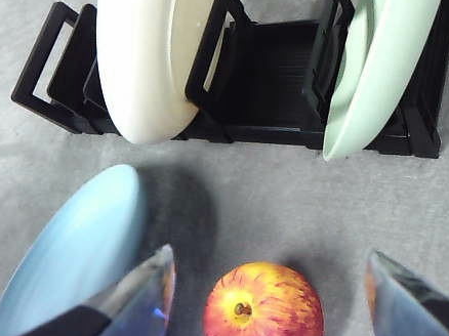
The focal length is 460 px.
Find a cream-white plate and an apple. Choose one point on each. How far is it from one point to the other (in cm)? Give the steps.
Cream-white plate: at (155, 26), depth ≈ 28.2 cm
Apple: at (262, 320), depth ≈ 26.9 cm
Offset across the image ≈ 18.7 cm
Depth offset = 28.2 − 26.9 = 1.3 cm
Total distance = √(offset across the image² + depth offset²) = √(18.7² + 1.3²) = 18.7 cm
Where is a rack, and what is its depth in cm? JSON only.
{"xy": [262, 74], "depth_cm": 42.1}
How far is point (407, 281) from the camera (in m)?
0.11
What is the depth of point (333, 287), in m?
0.33
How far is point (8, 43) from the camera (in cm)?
66.3
